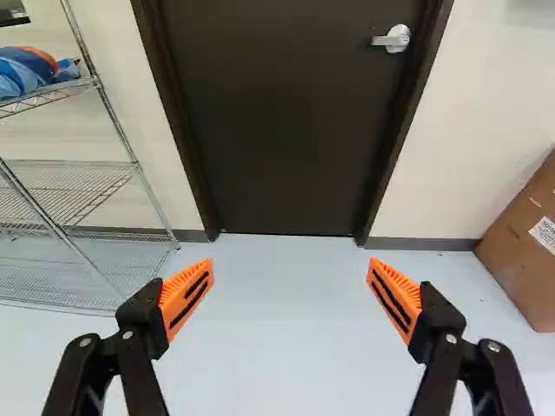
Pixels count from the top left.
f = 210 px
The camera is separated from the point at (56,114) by 35 inches.
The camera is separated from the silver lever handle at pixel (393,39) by 27 inches.
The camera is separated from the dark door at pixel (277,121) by 37 inches.
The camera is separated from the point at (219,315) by 39 inches.
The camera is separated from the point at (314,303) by 41 inches.
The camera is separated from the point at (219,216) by 52 inches.
